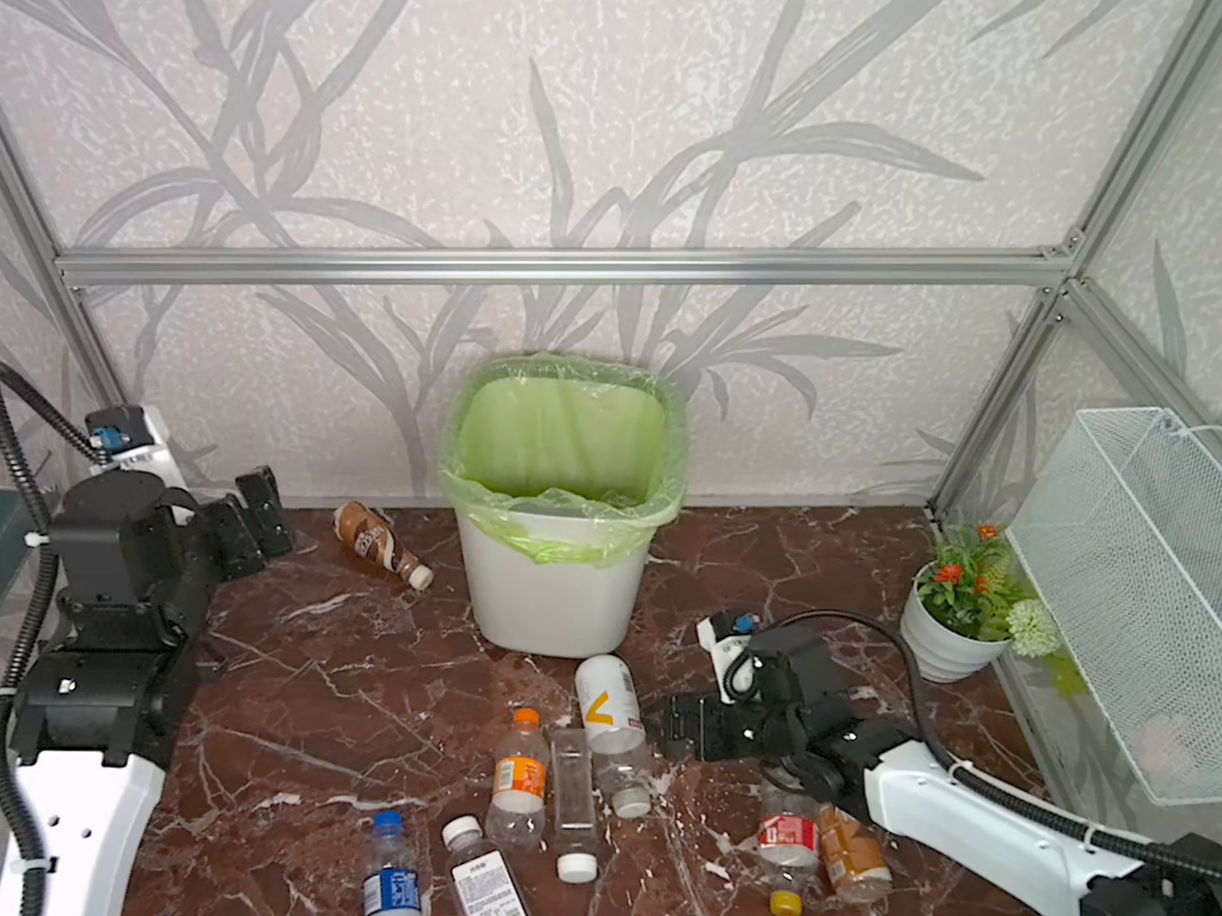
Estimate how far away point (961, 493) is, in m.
1.236
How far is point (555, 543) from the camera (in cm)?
85.0
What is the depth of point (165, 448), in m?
0.582
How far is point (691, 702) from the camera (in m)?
0.793
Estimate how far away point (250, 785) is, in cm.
95.3
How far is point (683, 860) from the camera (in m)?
0.895
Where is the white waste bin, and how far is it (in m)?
(523, 600), 0.975 m
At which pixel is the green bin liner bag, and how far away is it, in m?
(574, 461), 1.063 m
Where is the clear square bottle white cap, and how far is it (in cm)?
(574, 815), 86.9 cm
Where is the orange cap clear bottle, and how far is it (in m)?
(517, 821), 0.861 m
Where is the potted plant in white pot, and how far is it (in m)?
(972, 603), 0.941 m
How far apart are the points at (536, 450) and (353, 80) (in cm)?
45.2
